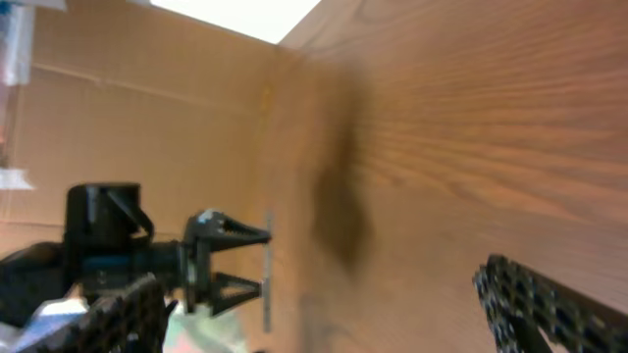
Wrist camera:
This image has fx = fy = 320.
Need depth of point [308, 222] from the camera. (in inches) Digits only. 20.6
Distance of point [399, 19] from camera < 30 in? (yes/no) yes
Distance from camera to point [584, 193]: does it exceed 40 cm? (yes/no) no
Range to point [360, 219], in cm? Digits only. 38.7
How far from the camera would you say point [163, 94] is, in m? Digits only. 0.848
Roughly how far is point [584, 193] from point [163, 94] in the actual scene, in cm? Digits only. 89.5
